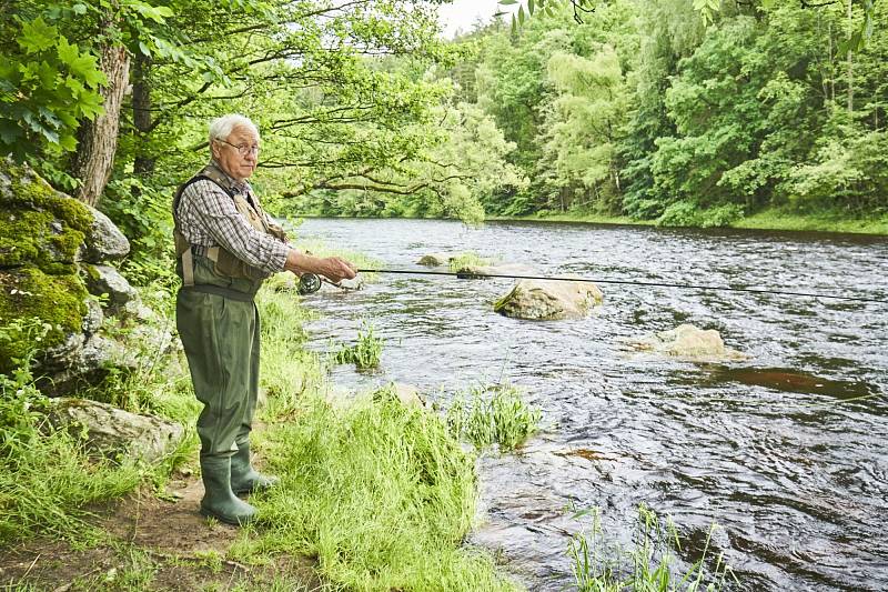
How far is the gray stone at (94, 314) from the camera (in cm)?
404.3
